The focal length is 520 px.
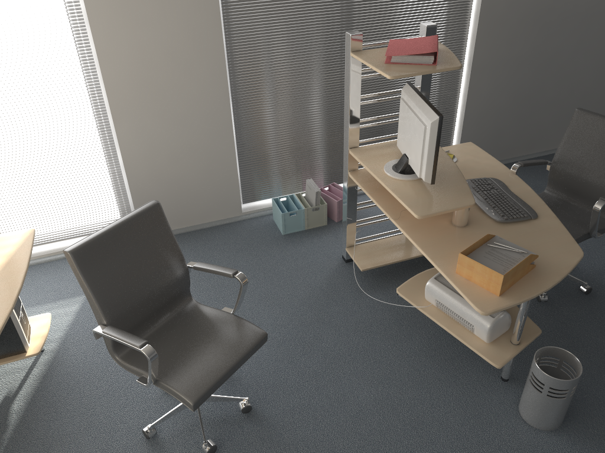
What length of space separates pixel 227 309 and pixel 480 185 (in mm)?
1627

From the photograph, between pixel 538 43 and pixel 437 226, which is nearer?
pixel 437 226

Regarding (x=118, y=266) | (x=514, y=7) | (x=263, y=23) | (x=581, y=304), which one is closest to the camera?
(x=118, y=266)

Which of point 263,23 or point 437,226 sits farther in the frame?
point 263,23

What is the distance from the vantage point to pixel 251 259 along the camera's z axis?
3.78 metres

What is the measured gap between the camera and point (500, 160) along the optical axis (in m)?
4.89

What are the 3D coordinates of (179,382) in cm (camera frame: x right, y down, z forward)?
(-51, 65, 218)

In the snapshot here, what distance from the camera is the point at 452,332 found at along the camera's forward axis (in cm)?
274

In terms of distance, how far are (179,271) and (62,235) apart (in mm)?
1773

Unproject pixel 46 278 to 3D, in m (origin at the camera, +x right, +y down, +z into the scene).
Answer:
(-1.79, 0.36, 3.67)

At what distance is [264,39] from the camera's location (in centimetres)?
362

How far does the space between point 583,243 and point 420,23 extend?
6.72ft

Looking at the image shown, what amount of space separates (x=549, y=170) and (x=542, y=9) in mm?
1617

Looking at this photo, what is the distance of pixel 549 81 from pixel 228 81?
284cm

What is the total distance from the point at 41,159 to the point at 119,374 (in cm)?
160

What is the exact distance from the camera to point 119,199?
152 inches

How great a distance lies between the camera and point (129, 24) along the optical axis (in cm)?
322

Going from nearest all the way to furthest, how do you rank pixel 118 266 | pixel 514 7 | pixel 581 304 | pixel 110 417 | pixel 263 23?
pixel 118 266 → pixel 110 417 → pixel 581 304 → pixel 263 23 → pixel 514 7

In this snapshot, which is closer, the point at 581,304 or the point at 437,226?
the point at 437,226

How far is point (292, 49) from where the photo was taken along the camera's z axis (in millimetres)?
3730

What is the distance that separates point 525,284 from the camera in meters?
2.35

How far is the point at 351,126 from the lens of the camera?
3139 mm

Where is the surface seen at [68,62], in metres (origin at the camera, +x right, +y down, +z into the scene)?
(-1.46, -1.02, 3.27)
